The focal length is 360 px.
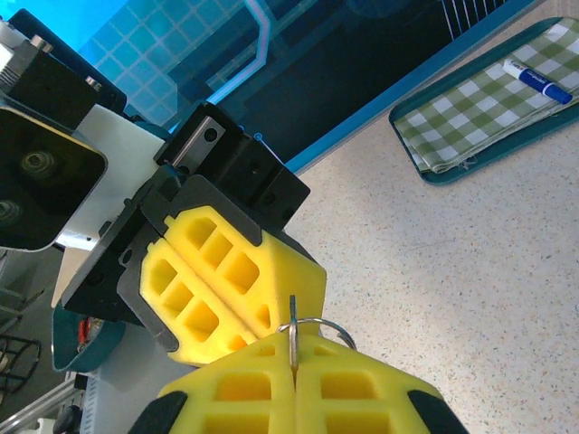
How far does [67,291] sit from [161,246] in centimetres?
5.1

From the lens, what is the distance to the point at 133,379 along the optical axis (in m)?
0.682

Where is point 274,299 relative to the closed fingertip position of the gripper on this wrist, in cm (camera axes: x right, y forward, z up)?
(-0.6, 1.0, 1.2)

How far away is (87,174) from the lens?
0.121m

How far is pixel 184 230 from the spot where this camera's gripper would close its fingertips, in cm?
5.9

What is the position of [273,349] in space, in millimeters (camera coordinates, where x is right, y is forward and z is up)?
(-4, 82, -30)

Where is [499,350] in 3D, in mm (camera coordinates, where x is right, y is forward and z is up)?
(231, 387, -143)

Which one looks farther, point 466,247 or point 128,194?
point 466,247

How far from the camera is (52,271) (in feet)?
10.349

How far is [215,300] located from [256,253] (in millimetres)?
20

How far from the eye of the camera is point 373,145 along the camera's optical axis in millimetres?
665

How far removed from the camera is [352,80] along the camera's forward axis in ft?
2.337

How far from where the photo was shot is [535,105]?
1.675 ft

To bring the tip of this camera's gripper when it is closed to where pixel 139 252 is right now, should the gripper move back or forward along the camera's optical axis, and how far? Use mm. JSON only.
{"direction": "forward", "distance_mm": 43}

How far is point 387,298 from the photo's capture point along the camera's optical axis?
490 mm

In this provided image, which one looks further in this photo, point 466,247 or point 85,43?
point 85,43

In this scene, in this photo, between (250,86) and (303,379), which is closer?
(303,379)

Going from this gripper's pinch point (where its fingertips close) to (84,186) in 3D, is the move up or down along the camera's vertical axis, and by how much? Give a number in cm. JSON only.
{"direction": "up", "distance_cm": 4.6}

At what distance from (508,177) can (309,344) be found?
20.03 inches

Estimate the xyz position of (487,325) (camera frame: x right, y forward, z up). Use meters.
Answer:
(0.228, 0.407, -0.121)

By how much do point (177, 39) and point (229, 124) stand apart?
515 millimetres

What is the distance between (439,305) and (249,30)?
52.5 cm

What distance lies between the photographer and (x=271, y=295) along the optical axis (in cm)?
10.4

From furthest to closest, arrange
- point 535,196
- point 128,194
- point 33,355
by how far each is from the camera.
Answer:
point 33,355
point 535,196
point 128,194

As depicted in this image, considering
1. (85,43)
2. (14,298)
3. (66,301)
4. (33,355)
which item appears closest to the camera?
(66,301)

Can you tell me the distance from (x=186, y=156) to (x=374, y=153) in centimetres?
54.2

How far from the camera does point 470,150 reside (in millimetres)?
531
